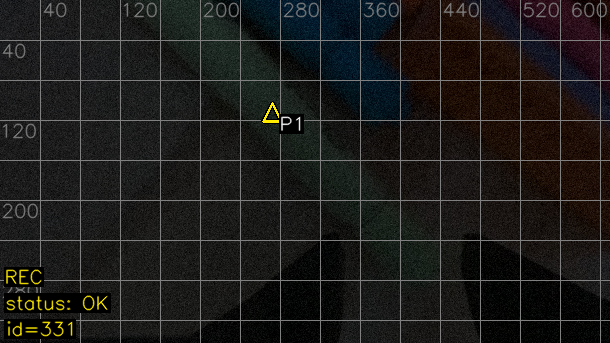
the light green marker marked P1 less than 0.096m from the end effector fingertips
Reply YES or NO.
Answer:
YES.
